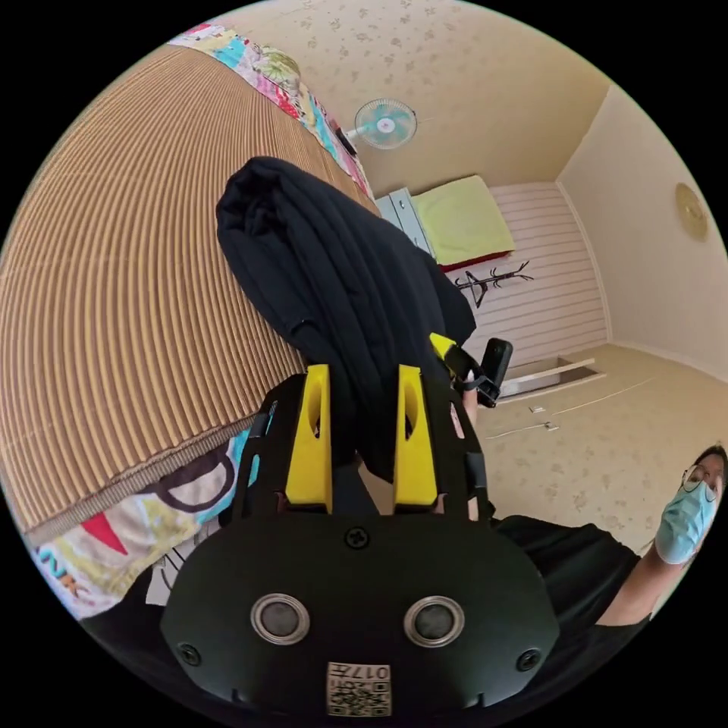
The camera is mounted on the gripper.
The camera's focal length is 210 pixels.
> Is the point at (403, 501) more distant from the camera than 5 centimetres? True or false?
true
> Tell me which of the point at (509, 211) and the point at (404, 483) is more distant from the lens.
point at (509, 211)
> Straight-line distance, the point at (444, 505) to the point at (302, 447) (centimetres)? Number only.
5.4
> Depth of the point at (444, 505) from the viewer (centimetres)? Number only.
5.9
